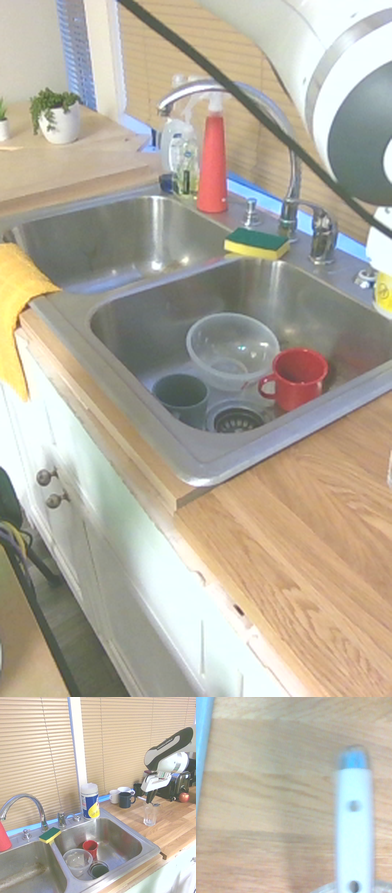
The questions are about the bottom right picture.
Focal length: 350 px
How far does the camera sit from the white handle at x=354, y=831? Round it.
14 cm

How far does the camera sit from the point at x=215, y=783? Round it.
30 cm

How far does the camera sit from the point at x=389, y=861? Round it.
28 cm

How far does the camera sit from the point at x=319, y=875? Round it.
28 cm

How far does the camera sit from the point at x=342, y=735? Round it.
30 cm

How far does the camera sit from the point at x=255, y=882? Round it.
28 cm

